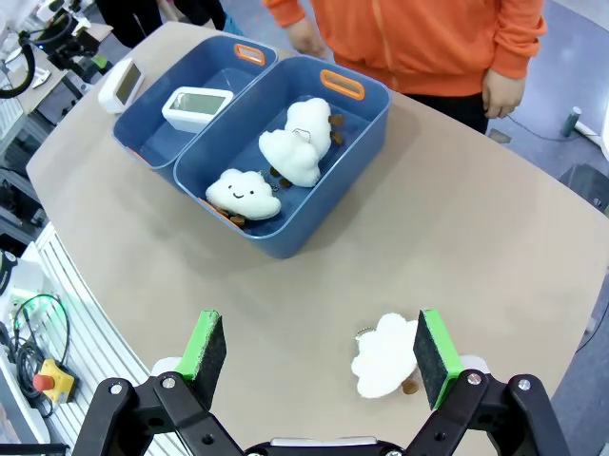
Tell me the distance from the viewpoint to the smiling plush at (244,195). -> Approximately 0.454m.
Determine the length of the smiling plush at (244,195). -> Approximately 0.100m.
